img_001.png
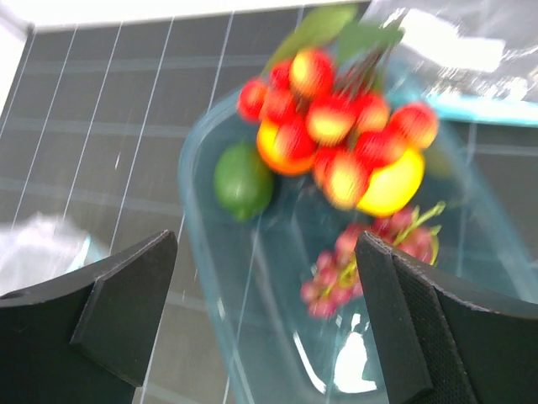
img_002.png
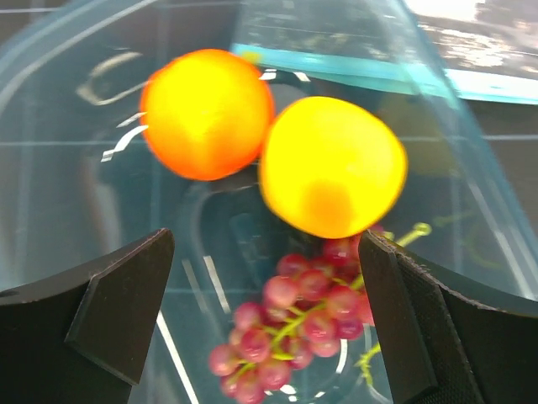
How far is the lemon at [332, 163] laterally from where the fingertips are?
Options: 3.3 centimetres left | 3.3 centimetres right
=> 3.3 centimetres right
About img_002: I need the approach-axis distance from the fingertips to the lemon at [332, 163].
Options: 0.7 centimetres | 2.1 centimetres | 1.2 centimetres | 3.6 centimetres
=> 3.6 centimetres
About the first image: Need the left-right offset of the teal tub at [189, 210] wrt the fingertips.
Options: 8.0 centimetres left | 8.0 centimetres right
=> 8.0 centimetres left
